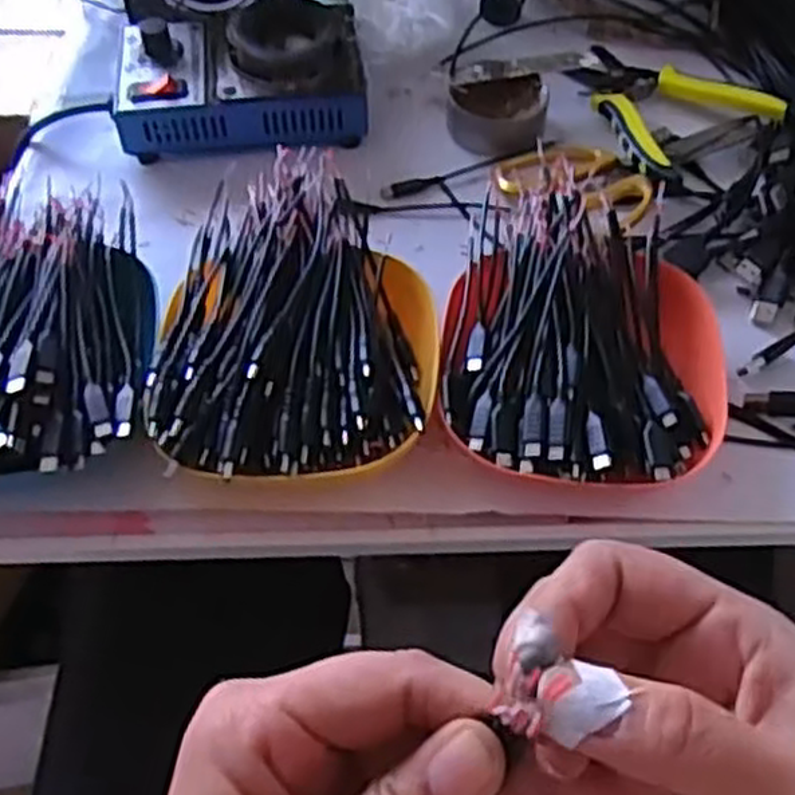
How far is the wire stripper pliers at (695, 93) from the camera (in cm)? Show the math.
Edge pixels: (574, 67), (780, 124)
Actual size across the line of sight ≈ 13.8 cm
Size in the image = √((780 − 574)² + (124 − 67)²) = 214 px
Focal length ≈ 950 px
Distance = focal length × actual size / size in the image = 950 × 13.8 / 214 = 61.3 cm
